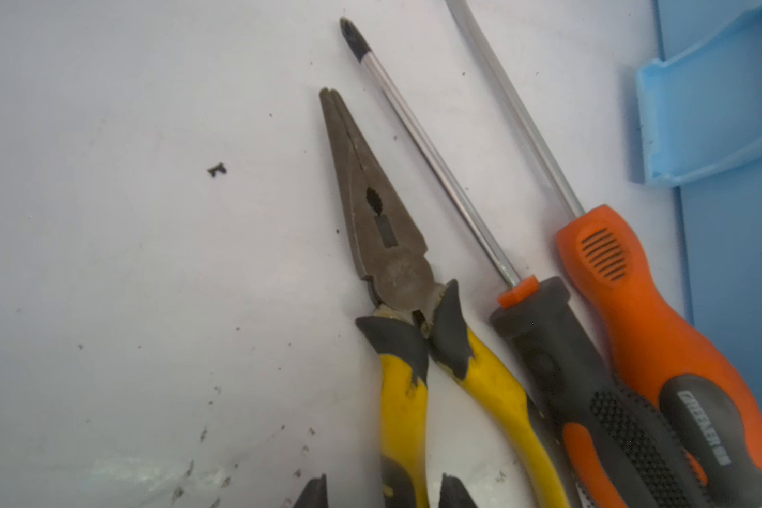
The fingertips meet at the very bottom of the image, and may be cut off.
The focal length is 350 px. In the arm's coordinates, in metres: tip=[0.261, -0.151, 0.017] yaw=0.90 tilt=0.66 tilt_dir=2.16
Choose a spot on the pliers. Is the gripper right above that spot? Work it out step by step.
Pliers: pixel (391, 257)
Going straight down, the gripper lands at: (381, 501)
Offset right in the image ≈ 0.002 m
Offset up in the image ≈ 0.064 m
Image right, in the arm's axes = (cos(yaw), sin(yaw)) = (cos(0.90), sin(0.90)) = (0.622, 0.783)
Image up, in the arm's axes = (-sin(yaw), cos(yaw)) = (-0.783, 0.622)
Move = offset right × image right + offset up × image up = 0.002 × (0.622, 0.783) + 0.064 × (-0.783, 0.622) = (-0.049, 0.041) m
Target = tip + move = (0.261, -0.151) + (-0.049, 0.041) = (0.212, -0.110) m
Length of the move = √((-0.049)² + 0.041²) = 0.064 m
Lined up (within 0.02 m)? 0.064 ≥ 0.02, so no
